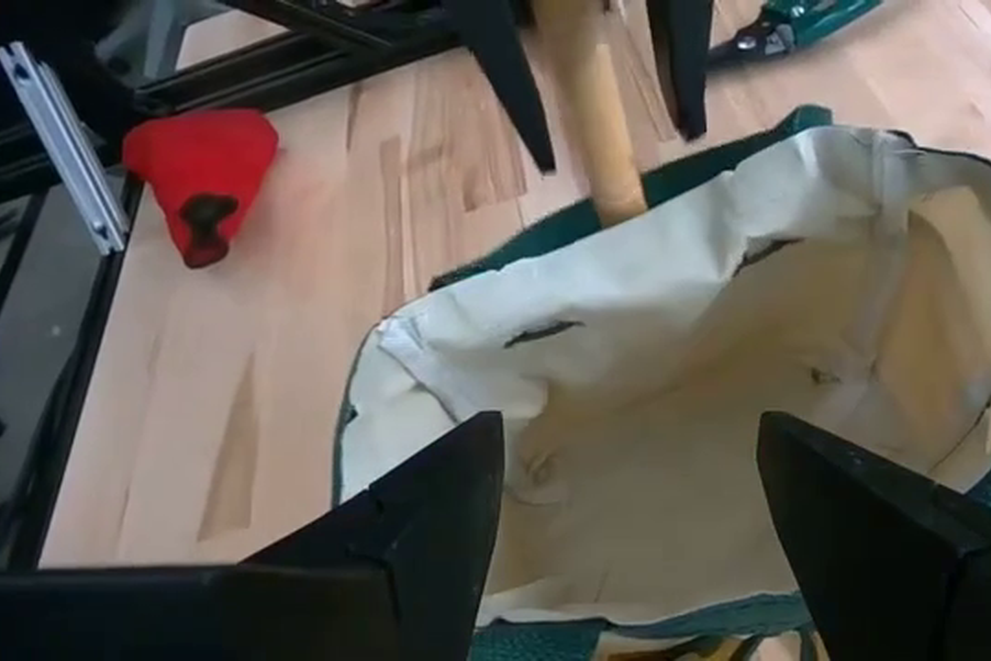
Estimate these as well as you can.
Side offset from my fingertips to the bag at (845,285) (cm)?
right by 7.9

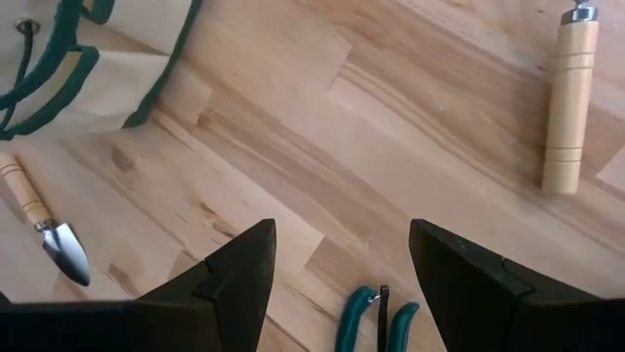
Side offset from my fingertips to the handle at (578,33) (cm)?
right by 12.6

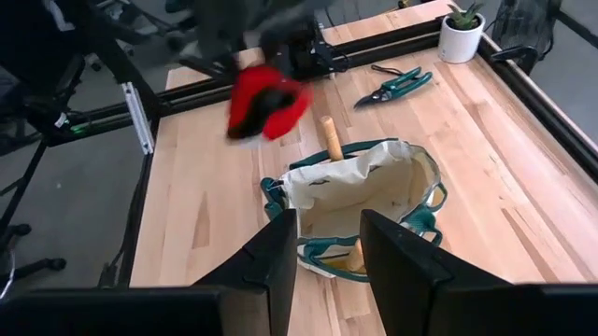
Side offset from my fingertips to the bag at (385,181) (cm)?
right by 9.4

